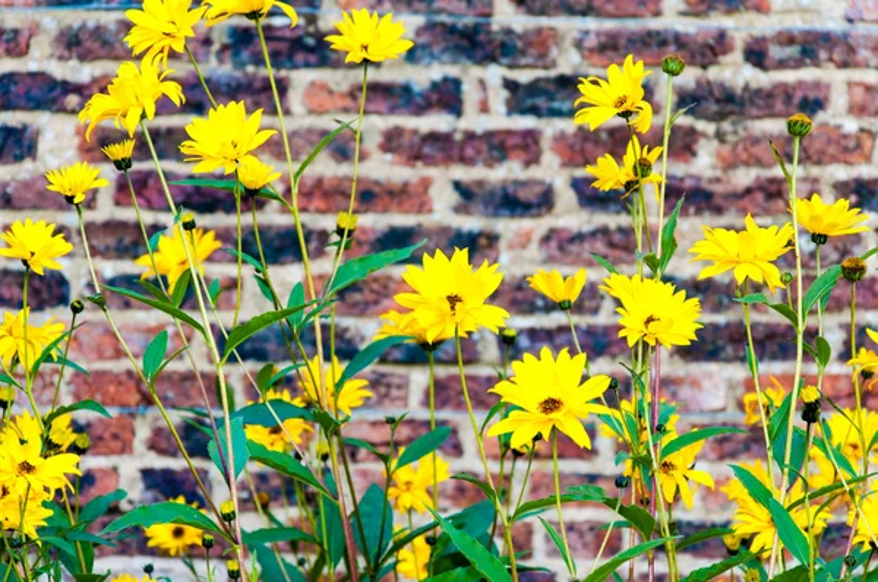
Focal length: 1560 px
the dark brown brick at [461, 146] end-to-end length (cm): 20
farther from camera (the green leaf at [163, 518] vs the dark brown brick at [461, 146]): dark brown brick
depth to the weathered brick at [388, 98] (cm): 200
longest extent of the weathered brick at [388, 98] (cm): 20
